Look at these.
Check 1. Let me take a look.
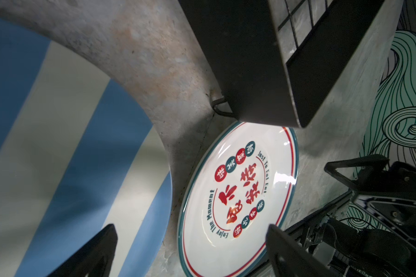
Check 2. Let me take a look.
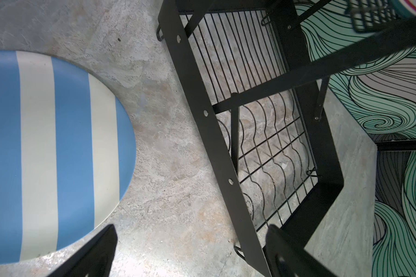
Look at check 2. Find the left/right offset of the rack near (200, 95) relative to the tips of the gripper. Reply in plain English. Just about 1.2 cm right.
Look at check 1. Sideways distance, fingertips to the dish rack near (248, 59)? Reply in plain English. For the dish rack near (248, 59): 3.1 cm right.
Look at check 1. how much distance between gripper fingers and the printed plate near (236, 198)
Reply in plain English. The fingertips are 11.5 cm from the printed plate near (236, 198).
